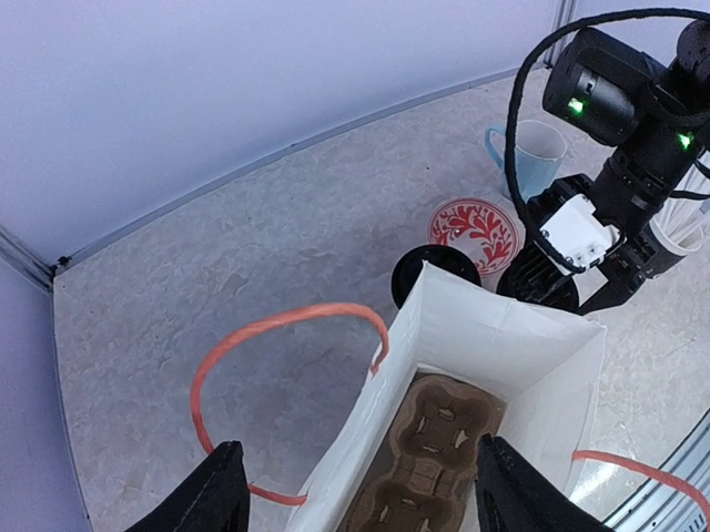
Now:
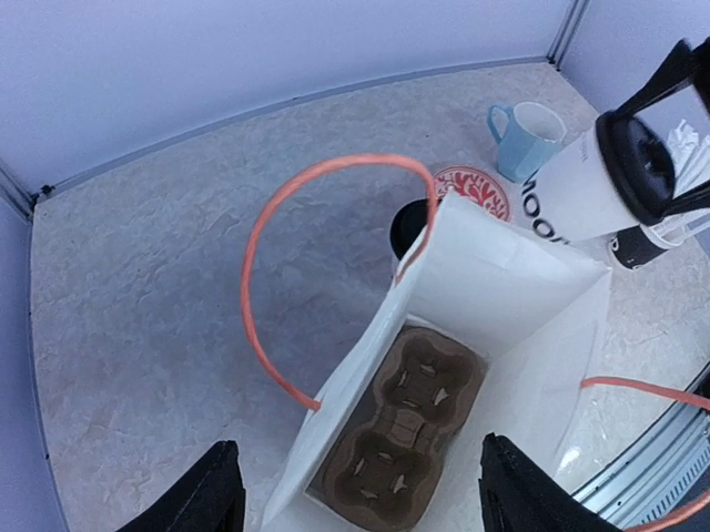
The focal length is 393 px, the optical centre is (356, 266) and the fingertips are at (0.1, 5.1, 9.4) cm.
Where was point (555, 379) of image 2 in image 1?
[552, 443]
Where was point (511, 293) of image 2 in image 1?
[509, 347]
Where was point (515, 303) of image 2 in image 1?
[515, 355]
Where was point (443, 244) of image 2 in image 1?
[434, 309]
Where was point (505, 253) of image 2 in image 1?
[496, 316]
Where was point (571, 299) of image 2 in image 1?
[571, 352]
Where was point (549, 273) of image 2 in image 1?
[544, 331]
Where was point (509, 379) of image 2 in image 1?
[521, 426]
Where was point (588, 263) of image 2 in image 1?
[581, 322]
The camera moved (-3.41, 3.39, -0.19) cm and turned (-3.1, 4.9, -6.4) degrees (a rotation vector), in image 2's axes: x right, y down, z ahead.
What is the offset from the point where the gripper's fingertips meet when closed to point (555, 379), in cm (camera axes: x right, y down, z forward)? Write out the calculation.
Match in image 1: (552, 443)
Lens distortion: large, but it mostly cancels out here
Without the rotation = (552, 443) rotated by (3.1, -4.9, 6.4) degrees = (490, 430)
Parallax in x = 490 - 555 = -65 px
Pixels from centre = 490 - 356 = 134 px
Depth = (focal length * move right - pixels from centre * move ahead) / parallax = (393 * (-3.41) - 134 * (-0.19)) / (-65) = (-1340.13 - (-25.46)) / (-65) = -1314.67 / (-65) = 20.2 cm
Right of the camera ≈ 11.6 cm
Down from the camera ≈ 6.6 cm
Offset = (right, down, depth) - fingertips = (11.6, 6.6, 20.2) - (0.1, 5.1, 9.4) = (11.5, 1.5, 10.8) cm
Would closing now pinch that exact spot? no
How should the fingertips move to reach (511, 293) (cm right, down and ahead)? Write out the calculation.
Match in image 1: (509, 347)
Lens distortion: small
Without the rotation = (509, 347) rotated by (3.1, -4.9, 6.4) degrees = (462, 337)
Parallax in x = 462 - 511 = -49 px
Pixels from centre = 462 - 356 = 106 px
Depth = (focal length * move right - pixels from centre * move ahead) / parallax = (393 * (-3.41) - 106 * (-0.19)) / (-49) = (-1340.13 - (-20.14)) / (-49) = -1319.99 / (-49) = 26.9 cm
Right of the camera ≈ 11.3 cm
Down from the camera ≈ 1.9 cm
Offset = (right, down, depth) - fingertips = (11.3, 1.9, 26.9) - (0.1, 5.1, 9.4) = (11.2, -3.2, 17.5) cm
Would closing now pinch that exact spot? no
